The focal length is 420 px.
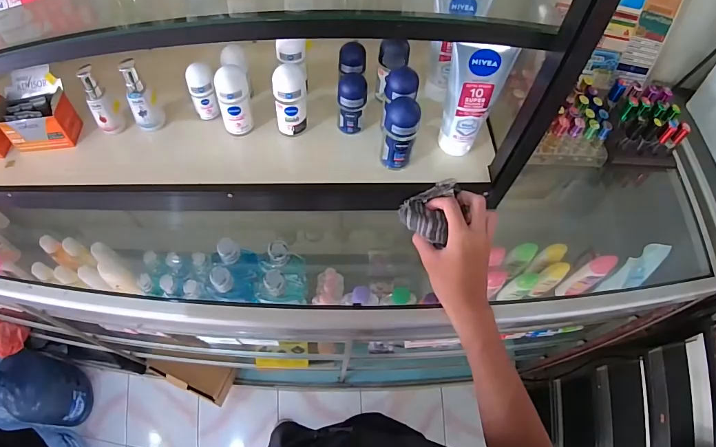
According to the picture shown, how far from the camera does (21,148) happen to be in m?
0.479

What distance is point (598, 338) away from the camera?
0.870m

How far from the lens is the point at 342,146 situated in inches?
21.09

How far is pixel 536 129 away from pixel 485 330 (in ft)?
0.736

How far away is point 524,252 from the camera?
2.261 feet

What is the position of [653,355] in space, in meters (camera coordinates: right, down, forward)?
(0.680, 0.321, 0.766)

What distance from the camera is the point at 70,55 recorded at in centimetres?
43.2

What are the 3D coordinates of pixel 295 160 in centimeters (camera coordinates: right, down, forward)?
(-8.1, -8.2, 53.8)

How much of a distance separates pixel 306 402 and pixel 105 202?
94.6 cm

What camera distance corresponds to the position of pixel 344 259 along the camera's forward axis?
3.884 feet

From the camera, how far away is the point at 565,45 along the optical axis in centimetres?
32.1

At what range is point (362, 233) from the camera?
3.945ft

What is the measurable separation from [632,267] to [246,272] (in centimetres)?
69.0

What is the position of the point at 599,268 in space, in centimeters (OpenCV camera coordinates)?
(41.6, 8.5, 64.4)

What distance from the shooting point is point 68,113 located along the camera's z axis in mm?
475
